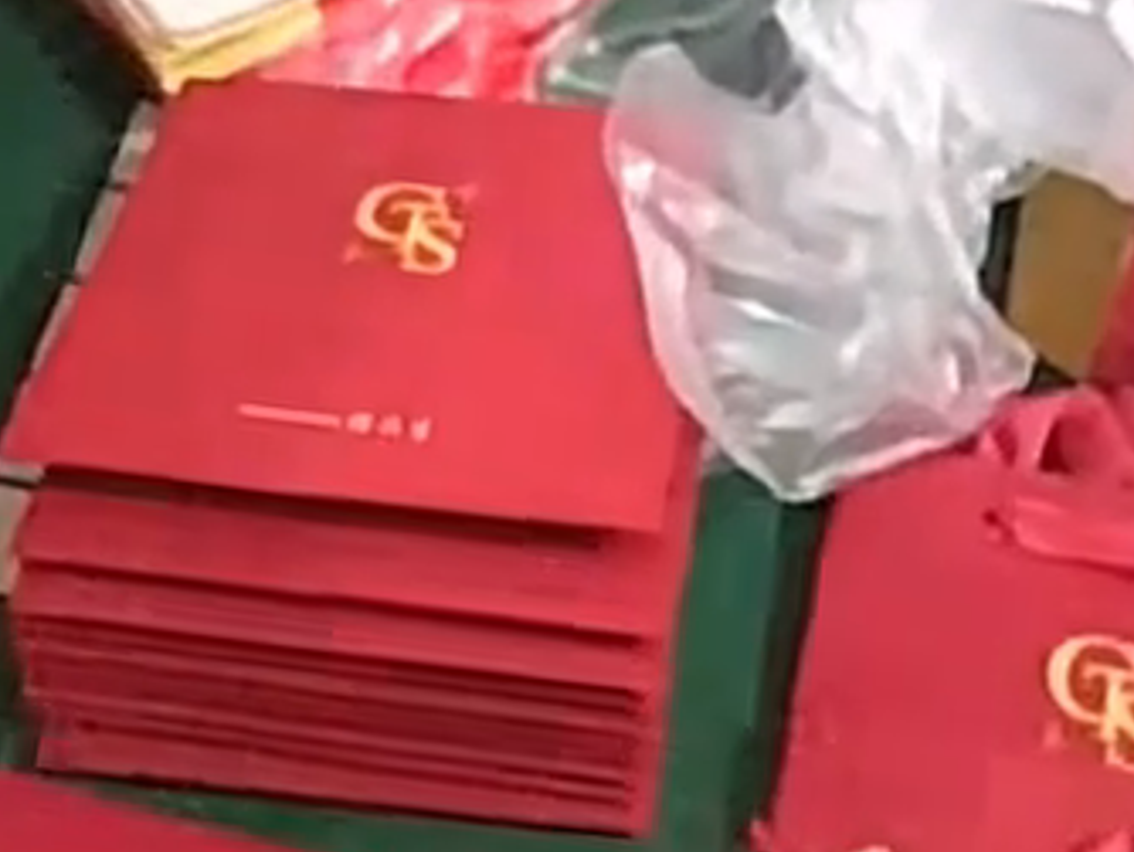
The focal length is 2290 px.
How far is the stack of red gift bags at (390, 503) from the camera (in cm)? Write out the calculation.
Edge pixels: (346, 92), (346, 808)
Real span ~ 16.4 cm
Span in pixels = 808 - 92 = 716 px
Depth = focal length * real span / span in pixels = 2290 * 16.4 / 716 = 52.5 cm
